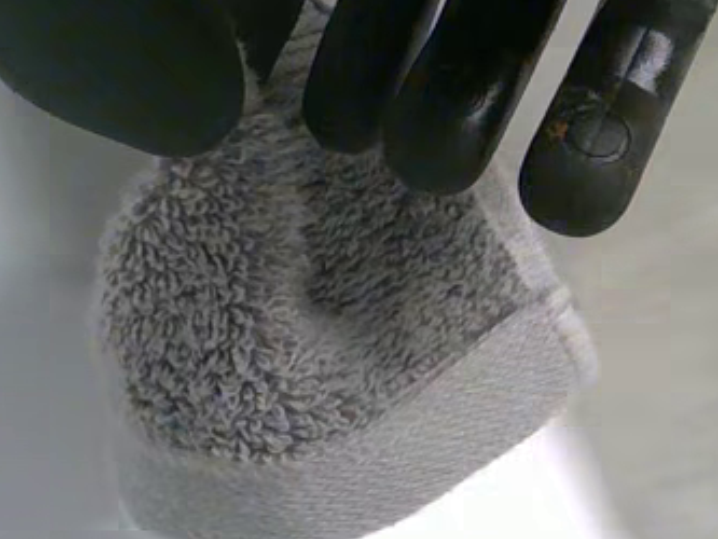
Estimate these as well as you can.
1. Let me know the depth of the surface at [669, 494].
577mm.
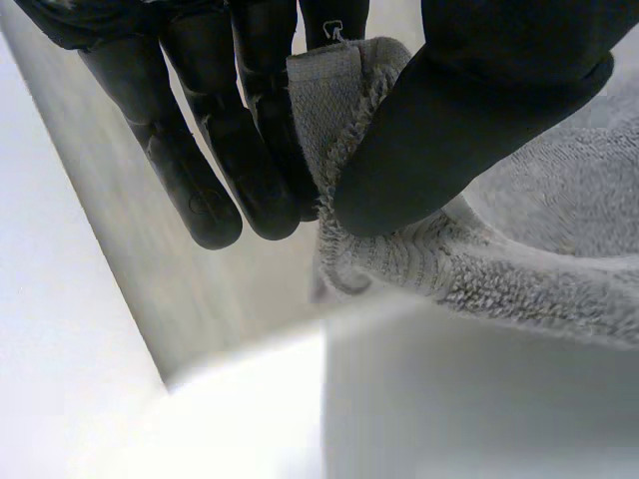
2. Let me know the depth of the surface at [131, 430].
472mm.
